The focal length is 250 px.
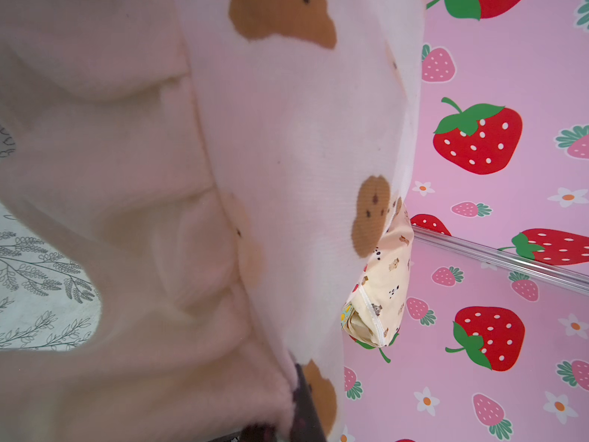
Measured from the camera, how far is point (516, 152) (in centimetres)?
56.2

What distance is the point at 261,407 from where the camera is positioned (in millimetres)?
68

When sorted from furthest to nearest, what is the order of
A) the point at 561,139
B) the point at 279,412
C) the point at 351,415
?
the point at 351,415
the point at 561,139
the point at 279,412

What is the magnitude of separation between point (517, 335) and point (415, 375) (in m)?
0.300

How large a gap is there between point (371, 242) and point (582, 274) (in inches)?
38.55

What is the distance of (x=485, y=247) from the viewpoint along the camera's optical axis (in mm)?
822

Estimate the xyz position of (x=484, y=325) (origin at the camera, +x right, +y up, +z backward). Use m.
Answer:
(0.555, -0.288, -0.745)

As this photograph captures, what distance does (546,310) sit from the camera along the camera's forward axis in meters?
0.727

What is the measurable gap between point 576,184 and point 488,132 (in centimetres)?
20.5

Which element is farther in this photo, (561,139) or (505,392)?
(505,392)

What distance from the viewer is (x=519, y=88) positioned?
18.77 inches

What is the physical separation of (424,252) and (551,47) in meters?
0.597

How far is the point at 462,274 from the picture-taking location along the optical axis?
0.825 m

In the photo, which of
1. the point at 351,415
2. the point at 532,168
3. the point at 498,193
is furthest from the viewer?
the point at 351,415

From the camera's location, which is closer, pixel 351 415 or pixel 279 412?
pixel 279 412

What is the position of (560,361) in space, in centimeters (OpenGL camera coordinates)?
(69.3, -34.3, -66.6)

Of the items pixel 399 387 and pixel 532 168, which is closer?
pixel 532 168

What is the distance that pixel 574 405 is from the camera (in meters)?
0.620

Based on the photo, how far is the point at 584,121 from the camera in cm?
46.7

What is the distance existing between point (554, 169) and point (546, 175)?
0.70 inches

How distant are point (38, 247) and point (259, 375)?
187 mm

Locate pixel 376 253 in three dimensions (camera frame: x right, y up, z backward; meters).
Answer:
(0.153, -0.059, -0.477)

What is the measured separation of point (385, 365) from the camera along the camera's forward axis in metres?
0.753
